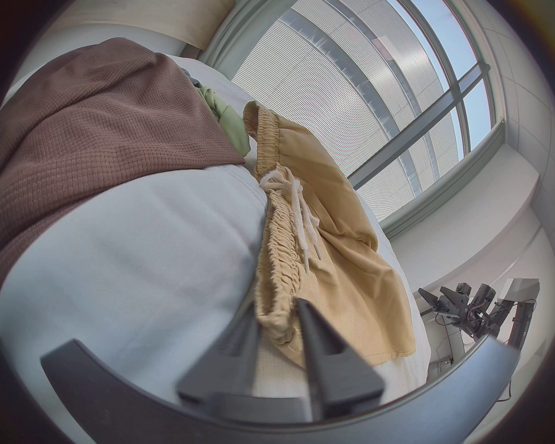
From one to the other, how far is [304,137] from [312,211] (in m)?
0.098

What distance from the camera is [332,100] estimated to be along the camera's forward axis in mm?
875

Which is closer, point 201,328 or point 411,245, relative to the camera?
point 201,328

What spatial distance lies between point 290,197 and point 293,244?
49mm

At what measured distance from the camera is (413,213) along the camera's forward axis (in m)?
1.438

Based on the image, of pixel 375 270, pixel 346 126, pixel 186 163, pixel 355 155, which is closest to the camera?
pixel 186 163

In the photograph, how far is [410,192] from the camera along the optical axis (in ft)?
4.458

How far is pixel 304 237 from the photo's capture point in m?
0.117

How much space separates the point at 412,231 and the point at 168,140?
7.793 feet

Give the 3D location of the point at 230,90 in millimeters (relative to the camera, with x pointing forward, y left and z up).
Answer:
(443, 178, 504)

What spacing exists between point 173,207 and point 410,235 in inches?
92.55

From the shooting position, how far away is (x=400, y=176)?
4.050 ft

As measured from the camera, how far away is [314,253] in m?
0.124

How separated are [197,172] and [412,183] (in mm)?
1994

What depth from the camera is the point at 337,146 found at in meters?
1.144

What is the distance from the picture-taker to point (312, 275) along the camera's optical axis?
10.8cm

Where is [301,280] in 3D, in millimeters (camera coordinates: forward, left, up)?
(96, -17, -39)

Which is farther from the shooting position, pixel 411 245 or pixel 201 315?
pixel 411 245

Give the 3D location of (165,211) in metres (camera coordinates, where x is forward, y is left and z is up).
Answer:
(0.061, 0.053, 0.005)

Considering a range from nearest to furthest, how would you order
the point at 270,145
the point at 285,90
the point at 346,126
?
the point at 270,145 → the point at 285,90 → the point at 346,126

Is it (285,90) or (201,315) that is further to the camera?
(285,90)

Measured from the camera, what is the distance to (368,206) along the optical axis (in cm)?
151.6
